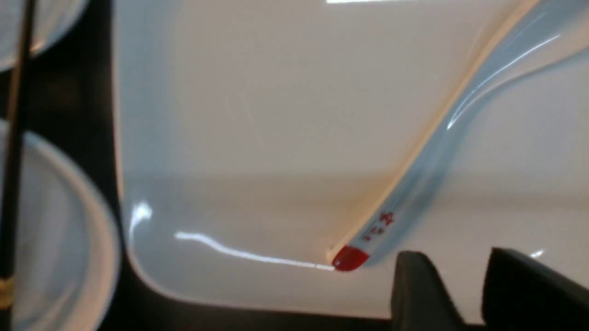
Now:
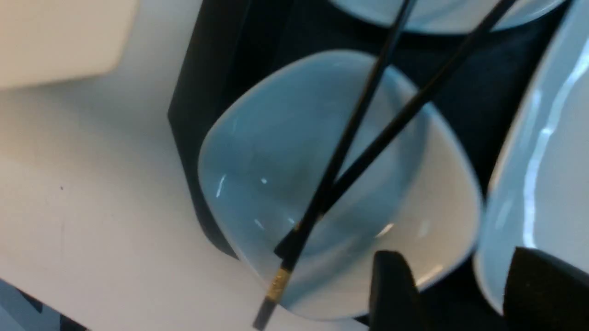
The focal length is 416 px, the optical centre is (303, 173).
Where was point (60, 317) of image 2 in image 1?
out of view
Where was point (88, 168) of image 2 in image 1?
out of view
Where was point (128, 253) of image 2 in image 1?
out of view
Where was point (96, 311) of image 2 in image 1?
out of view
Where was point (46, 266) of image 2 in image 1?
out of view
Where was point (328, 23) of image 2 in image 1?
out of view
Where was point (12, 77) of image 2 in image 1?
out of view
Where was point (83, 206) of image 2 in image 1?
out of view
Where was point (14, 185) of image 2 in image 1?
out of view
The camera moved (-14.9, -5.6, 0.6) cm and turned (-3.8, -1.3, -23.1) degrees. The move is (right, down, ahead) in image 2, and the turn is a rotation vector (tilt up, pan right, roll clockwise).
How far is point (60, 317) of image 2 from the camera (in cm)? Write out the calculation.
In image 1: out of view, so can't triangulate
Depth by eye ≈ 32.8 cm
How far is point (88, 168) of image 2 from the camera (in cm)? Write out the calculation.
In image 1: out of view, so can't triangulate
Depth by eye ≈ 29.6 cm
